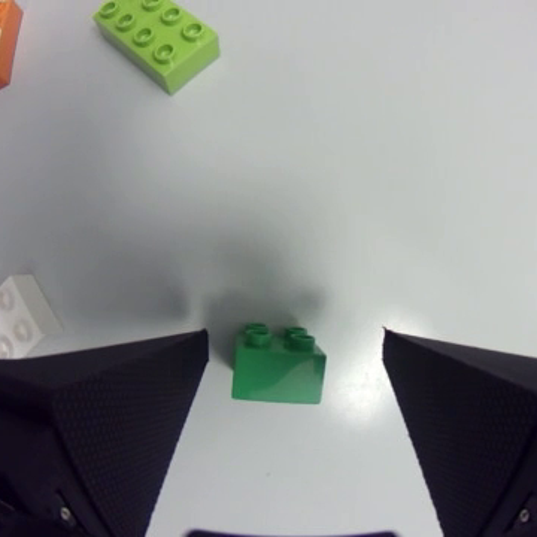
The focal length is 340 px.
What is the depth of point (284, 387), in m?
0.11
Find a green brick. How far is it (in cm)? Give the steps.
Pixel: (278, 360)
Opposite edges: (234, 360), (325, 367)
Size in the image = √((325 - 234)² + (367 - 360)²) = 91 px
Actual size ≈ 3.2 cm
Depth = focal length · actual size / size in the image = 340 · 3.2 / 91 = 12.0 cm
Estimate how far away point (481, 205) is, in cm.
16.1
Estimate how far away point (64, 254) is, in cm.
12.7
